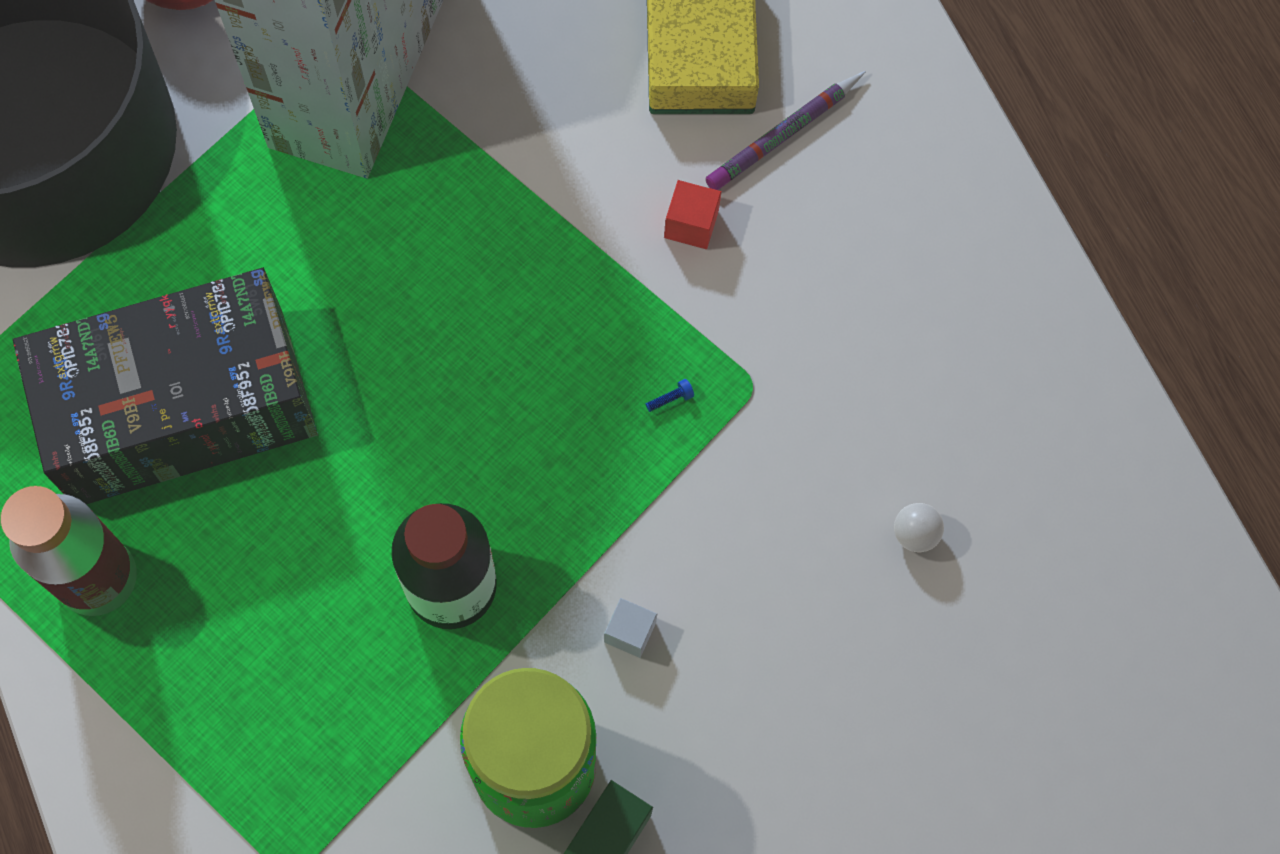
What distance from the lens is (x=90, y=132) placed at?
1.054m

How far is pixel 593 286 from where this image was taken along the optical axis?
103.4 cm

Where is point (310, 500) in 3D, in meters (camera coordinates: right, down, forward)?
(-0.182, 0.041, 0.987)

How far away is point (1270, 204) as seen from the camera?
212.2 cm

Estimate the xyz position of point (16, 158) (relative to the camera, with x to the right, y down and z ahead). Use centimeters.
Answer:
(-36.6, -15.8, 104.8)

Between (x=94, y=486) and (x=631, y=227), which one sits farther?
(x=631, y=227)

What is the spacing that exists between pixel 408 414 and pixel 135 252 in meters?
0.189

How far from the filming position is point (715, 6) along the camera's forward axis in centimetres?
106.4

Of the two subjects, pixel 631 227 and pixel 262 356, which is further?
pixel 631 227

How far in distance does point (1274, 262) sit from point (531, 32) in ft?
4.243

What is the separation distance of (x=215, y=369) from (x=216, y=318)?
0.096 feet

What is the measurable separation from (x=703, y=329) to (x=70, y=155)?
1.266 ft

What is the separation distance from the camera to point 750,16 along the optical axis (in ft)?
3.484

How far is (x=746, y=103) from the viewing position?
1062mm

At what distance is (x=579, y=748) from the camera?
836 mm

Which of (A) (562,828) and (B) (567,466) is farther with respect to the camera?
(B) (567,466)

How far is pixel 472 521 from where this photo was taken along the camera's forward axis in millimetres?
905
